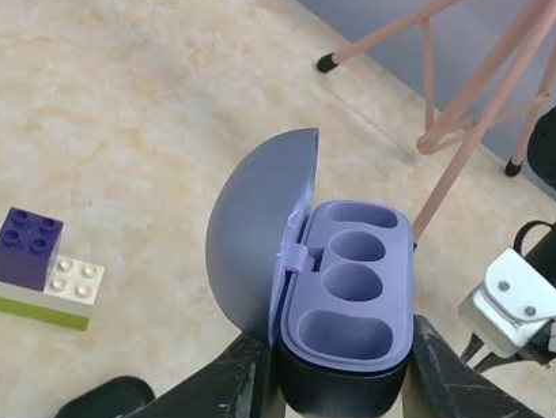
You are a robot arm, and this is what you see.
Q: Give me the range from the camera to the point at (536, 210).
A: Approximately 752 millimeters.
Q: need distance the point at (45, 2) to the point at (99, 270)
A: I'd say 347 millimeters.
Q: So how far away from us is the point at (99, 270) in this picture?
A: 421 millimeters from the camera.
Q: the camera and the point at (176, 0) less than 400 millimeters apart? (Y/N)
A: N.
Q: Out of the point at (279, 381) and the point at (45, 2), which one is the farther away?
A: That would be the point at (45, 2).
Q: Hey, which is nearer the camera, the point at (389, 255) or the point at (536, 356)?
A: Pretty sure it's the point at (389, 255).
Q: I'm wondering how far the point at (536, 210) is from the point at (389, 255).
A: Just about 695 millimeters.
